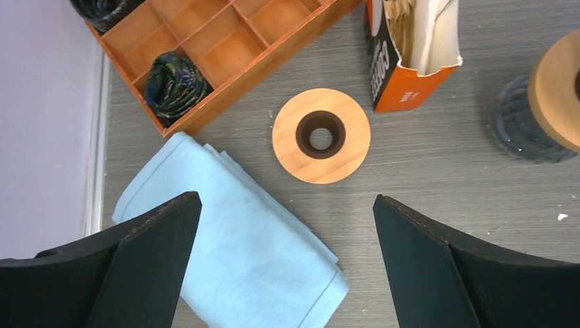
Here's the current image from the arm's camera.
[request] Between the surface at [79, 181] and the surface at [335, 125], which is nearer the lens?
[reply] surface at [335, 125]
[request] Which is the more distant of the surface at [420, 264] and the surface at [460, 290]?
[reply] surface at [420, 264]
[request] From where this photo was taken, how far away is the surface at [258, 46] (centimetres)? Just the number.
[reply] 41.4
